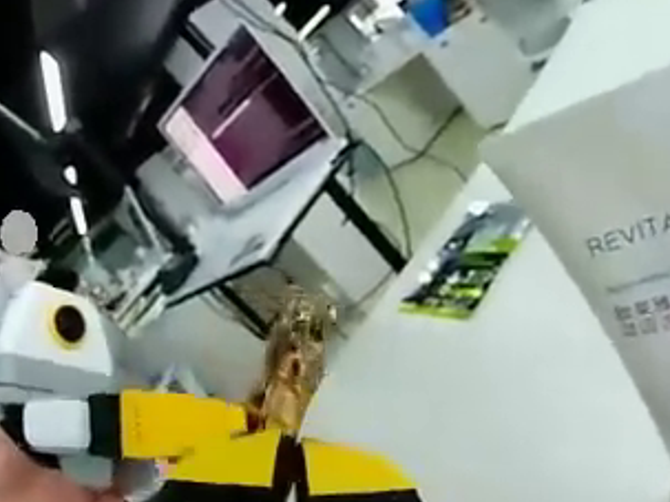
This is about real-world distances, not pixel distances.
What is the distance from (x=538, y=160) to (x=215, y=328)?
5.718 feet

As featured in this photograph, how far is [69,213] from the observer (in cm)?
438.9

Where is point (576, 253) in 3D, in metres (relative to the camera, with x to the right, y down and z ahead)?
(0.049, 0.001, 0.087)

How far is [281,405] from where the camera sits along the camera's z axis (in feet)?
0.493

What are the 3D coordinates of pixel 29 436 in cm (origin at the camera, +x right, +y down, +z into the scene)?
(-12.3, 8.0, 15.3)

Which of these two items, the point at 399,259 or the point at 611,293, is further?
the point at 399,259

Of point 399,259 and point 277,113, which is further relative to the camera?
point 399,259

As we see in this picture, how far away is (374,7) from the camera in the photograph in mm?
4827

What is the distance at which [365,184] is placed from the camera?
13.106 feet

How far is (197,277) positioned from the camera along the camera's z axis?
28.31 inches

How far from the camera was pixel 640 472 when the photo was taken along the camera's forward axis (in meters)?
0.170

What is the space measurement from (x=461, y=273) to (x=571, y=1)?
5.386ft

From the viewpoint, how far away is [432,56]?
2796 mm

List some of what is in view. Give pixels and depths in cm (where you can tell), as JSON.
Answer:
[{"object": "white table", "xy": [531, 401], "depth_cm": 26.1}, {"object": "gold packet", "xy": [295, 352]}]

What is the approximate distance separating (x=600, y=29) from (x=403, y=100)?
3034 millimetres

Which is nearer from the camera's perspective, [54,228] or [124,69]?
[124,69]

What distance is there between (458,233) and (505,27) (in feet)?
5.913

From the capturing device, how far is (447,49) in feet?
8.762
